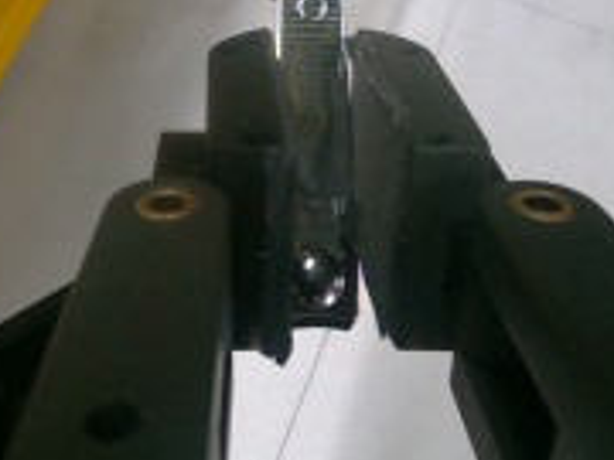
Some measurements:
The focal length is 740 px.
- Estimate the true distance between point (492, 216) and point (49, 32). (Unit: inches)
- Approx. 9.0 inches
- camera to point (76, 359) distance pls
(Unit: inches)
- Approx. 2.4 inches
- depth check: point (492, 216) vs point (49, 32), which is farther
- Point (49, 32)
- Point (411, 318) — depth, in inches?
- Approx. 3.6 inches
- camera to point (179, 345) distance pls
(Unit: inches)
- Approx. 2.4 inches
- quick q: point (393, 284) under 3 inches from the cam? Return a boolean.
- False
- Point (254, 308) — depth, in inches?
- Approx. 3.6 inches
